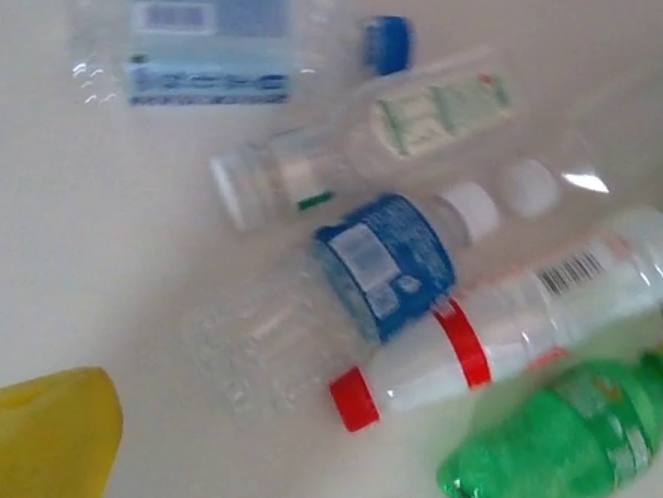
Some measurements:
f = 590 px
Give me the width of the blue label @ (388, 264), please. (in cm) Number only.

5.2

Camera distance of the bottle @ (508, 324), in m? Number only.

0.294

